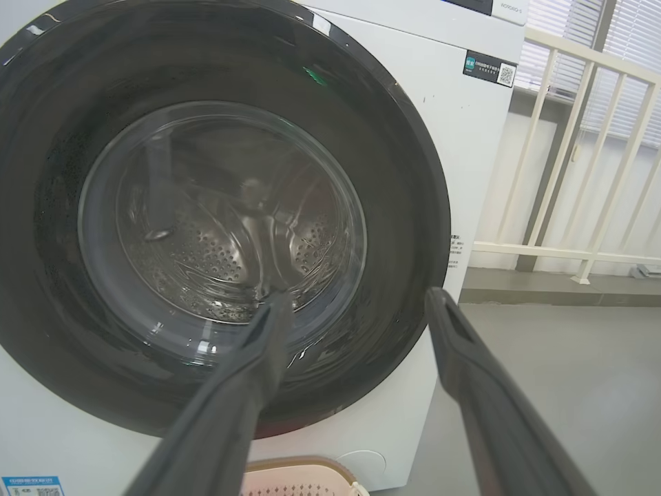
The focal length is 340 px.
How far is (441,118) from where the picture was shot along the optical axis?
36.8 cm

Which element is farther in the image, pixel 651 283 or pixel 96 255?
pixel 651 283

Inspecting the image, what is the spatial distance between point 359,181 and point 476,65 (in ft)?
0.602

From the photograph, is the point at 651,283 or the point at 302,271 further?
the point at 651,283

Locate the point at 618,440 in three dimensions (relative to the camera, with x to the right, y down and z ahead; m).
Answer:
(0.778, 0.523, 0.770)

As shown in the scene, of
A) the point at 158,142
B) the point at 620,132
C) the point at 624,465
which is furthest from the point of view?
the point at 620,132

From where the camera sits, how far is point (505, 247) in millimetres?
1389

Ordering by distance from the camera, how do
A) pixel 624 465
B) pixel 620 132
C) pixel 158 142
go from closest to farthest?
1. pixel 158 142
2. pixel 624 465
3. pixel 620 132

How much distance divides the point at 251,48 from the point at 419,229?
0.243 meters

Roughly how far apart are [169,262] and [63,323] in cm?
12.3

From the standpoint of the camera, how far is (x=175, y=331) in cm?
44.7

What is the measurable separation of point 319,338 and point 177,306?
0.611ft

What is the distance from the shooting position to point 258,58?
31.1 cm

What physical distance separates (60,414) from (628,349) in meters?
1.751

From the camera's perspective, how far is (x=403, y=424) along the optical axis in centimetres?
48.1

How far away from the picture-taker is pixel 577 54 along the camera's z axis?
1184 millimetres

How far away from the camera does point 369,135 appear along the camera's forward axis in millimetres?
350

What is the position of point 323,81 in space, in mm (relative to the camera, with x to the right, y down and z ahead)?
(-6, -157, 324)

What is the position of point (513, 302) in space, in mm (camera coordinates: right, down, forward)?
(828, 247, 1415)

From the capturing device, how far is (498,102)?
0.371 metres

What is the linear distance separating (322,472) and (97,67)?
0.562 metres

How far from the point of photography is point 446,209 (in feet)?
1.197
